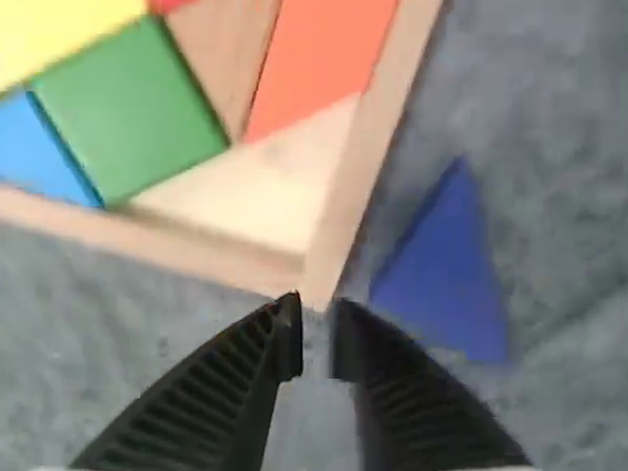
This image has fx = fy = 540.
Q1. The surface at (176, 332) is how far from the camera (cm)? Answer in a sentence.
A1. The z-distance from the camera to the surface at (176, 332) is 16.8 cm.

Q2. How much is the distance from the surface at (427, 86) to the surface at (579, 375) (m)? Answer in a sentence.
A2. The distance of the surface at (427, 86) from the surface at (579, 375) is about 0.103 m.

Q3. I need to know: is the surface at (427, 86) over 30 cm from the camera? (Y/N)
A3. N

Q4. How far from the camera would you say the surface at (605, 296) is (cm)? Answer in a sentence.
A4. The distance between the lens and the surface at (605, 296) is 16.3 cm.

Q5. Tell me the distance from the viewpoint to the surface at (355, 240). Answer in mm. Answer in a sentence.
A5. The distance between the lens and the surface at (355, 240) is 157 mm.

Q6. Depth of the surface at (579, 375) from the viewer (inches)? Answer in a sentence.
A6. The surface at (579, 375) appears at a camera distance of 6.8 in.

